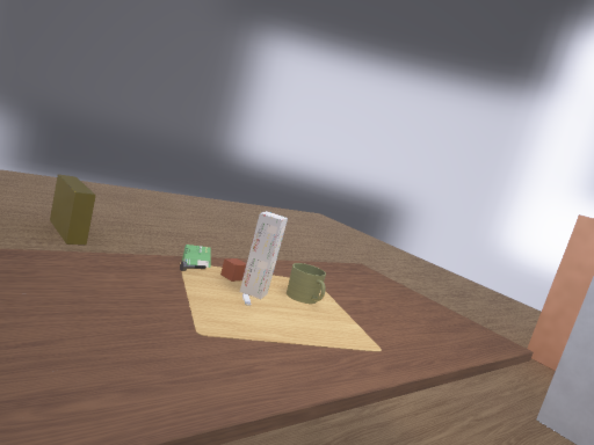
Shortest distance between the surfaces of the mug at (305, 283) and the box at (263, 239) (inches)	2.2 inches
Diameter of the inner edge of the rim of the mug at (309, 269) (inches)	3.2 inches
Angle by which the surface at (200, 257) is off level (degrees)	52°
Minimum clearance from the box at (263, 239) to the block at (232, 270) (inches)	1.5 inches
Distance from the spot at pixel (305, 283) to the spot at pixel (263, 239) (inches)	6.2 inches
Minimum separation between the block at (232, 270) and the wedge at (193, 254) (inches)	2.0 inches
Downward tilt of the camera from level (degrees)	10°
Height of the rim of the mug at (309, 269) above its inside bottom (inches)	2.8 inches
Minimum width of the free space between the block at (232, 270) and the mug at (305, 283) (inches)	4.3 inches
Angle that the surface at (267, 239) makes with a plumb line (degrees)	0°
